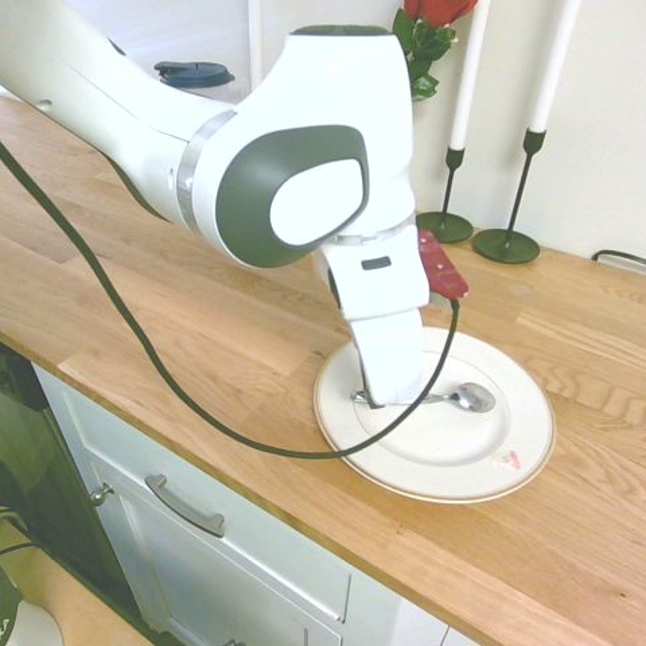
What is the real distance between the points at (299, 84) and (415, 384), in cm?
22.4
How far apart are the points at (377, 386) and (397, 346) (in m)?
0.037
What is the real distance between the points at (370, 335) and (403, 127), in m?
0.144
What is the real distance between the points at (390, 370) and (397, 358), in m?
0.011
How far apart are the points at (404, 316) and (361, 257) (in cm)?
5.4
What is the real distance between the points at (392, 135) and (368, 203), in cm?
4.9
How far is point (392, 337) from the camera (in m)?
0.380
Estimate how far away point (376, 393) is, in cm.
40.2
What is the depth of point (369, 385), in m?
0.399
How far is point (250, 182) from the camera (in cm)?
29.4
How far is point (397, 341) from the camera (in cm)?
38.1
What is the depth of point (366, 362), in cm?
38.7
